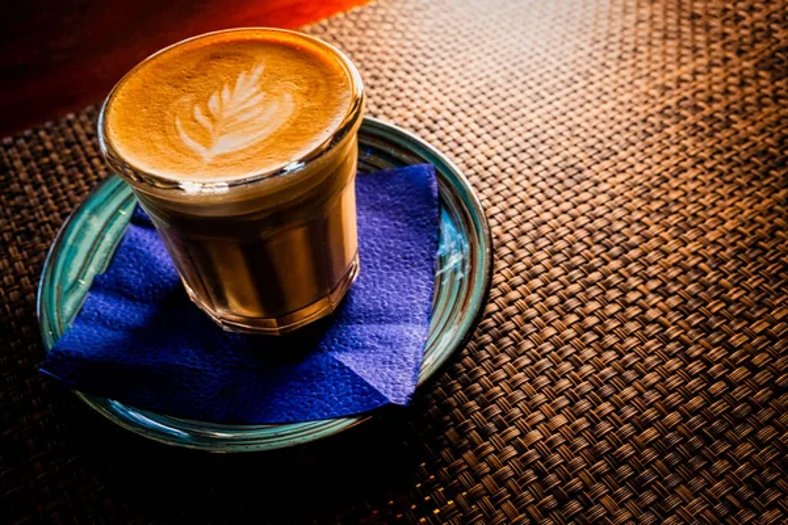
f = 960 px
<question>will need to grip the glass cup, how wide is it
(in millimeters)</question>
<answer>Approximately 98 mm</answer>
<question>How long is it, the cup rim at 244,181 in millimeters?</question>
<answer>Approximately 79 mm</answer>
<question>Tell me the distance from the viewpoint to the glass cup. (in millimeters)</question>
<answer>Approximately 297 mm</answer>
